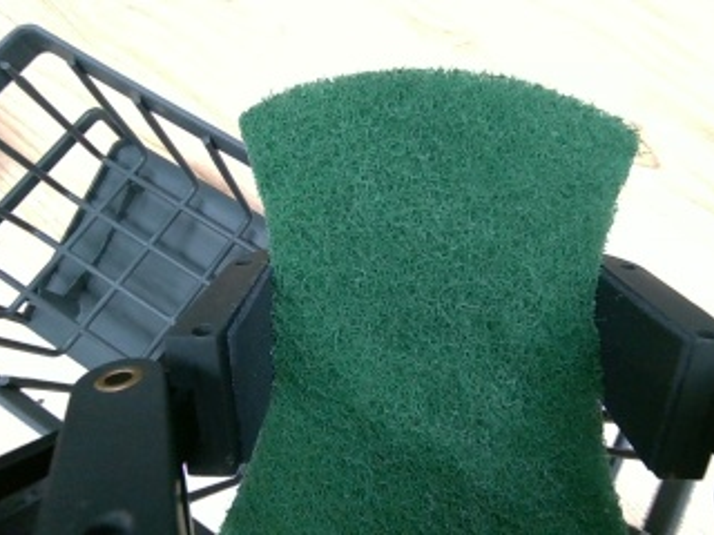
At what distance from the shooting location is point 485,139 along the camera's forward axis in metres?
0.076

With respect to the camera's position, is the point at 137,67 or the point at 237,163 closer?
the point at 237,163

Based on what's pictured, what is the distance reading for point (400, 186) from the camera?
0.077 m

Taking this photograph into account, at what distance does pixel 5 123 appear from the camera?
0.887 feet

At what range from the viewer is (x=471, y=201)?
0.251 feet

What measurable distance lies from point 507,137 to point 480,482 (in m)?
0.056

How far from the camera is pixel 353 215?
79mm

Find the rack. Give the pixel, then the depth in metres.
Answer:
(85, 224), 0.196 metres

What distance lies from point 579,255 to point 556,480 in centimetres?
3.7

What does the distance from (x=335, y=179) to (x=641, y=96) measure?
25.6 cm

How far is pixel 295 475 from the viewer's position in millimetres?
81

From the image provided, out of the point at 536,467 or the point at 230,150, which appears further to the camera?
the point at 230,150

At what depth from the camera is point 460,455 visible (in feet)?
0.250

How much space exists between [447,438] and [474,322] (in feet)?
0.062

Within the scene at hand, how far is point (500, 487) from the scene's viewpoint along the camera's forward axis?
0.249 ft

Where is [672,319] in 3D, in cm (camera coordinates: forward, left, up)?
(6.9, -4.7, -0.8)

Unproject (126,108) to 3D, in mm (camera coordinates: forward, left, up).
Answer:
(271, 125, 87)

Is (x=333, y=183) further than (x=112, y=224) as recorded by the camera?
No
